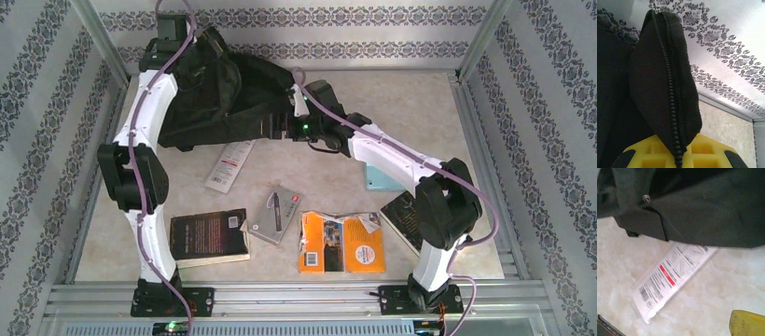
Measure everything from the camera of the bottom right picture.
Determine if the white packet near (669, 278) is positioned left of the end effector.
no
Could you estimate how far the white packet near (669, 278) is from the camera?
approximately 32.6 cm
